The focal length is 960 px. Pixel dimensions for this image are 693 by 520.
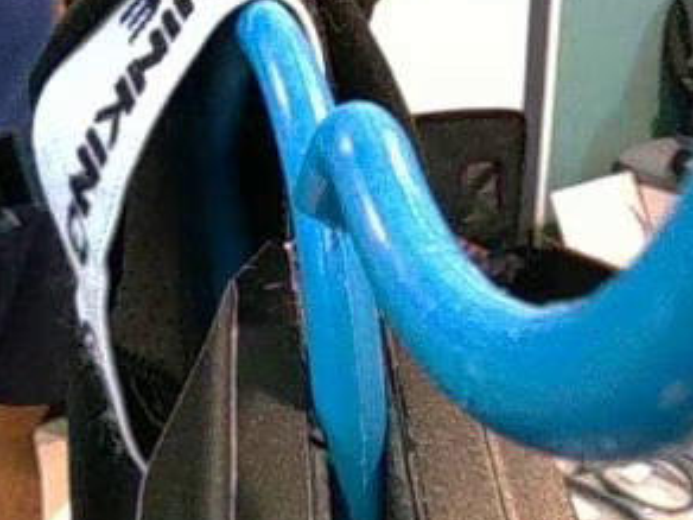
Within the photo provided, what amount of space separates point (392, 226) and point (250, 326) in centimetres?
2.2

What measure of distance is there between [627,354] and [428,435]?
21 mm

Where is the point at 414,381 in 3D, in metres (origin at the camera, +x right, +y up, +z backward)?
(0.005, -0.009, -0.076)

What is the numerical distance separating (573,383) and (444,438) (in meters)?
0.018

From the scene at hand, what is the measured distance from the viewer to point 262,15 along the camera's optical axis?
0.105 m

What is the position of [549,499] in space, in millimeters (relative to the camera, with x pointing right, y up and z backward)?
(14, -17, -73)

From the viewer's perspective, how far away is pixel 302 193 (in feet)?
0.260

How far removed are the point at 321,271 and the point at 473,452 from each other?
0.018 meters

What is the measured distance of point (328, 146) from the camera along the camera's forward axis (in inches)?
2.81

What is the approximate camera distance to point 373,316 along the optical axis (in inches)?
3.04

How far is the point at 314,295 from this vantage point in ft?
0.255

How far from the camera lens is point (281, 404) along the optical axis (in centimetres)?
7.6

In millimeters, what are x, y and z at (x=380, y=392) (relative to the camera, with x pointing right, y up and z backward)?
(2, -10, -75)

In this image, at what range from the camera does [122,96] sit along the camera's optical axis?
0.124 meters

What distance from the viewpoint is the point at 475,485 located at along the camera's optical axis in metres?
0.071

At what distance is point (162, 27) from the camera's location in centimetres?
12.2

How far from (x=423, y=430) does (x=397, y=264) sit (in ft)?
0.055

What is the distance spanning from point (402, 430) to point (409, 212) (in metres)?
0.018
